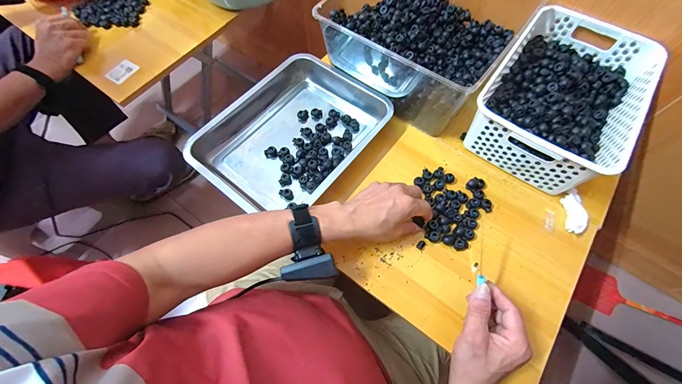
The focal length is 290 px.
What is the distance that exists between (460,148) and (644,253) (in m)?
0.728

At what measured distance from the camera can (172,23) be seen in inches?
29.06

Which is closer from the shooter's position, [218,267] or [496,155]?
[218,267]

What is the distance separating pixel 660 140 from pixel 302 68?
740 millimetres

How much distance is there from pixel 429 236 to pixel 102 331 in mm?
401

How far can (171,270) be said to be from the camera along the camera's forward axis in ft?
1.006

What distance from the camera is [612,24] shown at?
498 mm

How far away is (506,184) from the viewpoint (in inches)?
19.63

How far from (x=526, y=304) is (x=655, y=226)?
2.028 ft

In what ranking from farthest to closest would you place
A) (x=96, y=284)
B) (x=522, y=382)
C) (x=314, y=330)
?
(x=522, y=382)
(x=314, y=330)
(x=96, y=284)

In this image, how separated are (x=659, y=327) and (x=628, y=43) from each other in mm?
832

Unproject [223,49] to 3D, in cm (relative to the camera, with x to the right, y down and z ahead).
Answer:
(-55.5, -66.9, 136.2)

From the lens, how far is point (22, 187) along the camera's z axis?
64.0cm

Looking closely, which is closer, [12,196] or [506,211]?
[506,211]

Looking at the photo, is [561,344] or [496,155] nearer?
[496,155]

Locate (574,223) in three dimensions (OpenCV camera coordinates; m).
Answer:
(0.358, 0.049, 0.444)

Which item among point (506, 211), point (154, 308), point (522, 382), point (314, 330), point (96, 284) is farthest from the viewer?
point (506, 211)

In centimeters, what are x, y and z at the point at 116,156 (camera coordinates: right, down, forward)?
(-56.6, -9.0, 73.1)

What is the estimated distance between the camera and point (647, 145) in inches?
23.97

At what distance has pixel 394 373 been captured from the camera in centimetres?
49.0

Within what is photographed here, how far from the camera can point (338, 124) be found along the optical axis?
0.554 meters

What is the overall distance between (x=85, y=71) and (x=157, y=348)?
0.718m

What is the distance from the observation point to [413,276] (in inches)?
17.03
